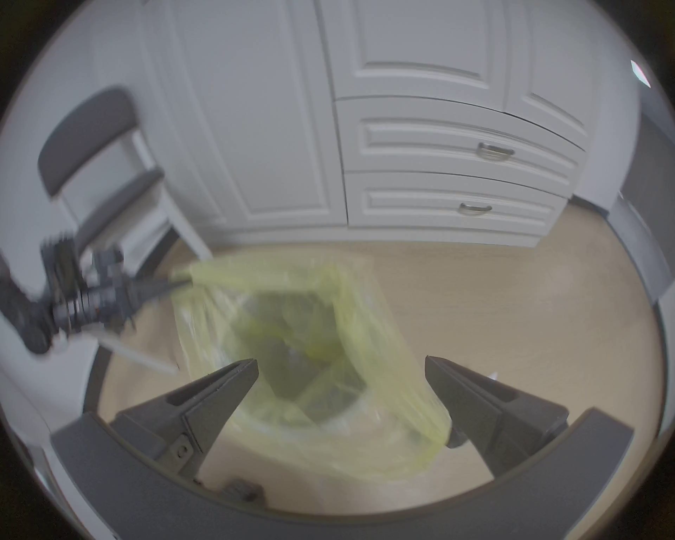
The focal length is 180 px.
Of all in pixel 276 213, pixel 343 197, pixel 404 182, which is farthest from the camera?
pixel 276 213

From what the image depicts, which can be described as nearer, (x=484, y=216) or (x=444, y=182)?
(x=444, y=182)

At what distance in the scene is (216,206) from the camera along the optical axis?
22.13 inches

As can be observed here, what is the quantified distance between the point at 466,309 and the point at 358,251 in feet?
1.260

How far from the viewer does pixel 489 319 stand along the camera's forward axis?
0.407m

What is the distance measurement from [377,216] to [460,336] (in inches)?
16.28

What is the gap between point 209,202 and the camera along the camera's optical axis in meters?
0.551

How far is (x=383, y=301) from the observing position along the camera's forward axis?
0.480 metres

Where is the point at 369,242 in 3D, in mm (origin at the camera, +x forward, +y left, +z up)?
(640, -114, 101)

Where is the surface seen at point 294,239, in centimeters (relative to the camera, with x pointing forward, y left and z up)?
(67.9, 16.3, 11.8)

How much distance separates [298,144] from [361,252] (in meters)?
0.382

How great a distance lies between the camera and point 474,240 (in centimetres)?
56.6

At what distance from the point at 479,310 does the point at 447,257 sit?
0.206 meters

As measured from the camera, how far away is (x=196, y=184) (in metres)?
0.490

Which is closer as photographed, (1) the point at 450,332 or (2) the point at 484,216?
(1) the point at 450,332

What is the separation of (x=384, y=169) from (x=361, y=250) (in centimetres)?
27.8

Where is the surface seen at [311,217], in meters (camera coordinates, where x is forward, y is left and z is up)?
(0.577, 0.085, 0.174)

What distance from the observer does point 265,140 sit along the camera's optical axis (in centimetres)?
38.4

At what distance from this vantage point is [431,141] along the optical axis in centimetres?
34.4

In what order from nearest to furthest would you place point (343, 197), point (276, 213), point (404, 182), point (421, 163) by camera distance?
point (421, 163) < point (404, 182) < point (343, 197) < point (276, 213)

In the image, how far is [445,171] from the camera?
39.4 cm

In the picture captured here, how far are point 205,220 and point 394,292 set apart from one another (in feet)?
2.475

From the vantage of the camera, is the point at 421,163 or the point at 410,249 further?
the point at 410,249
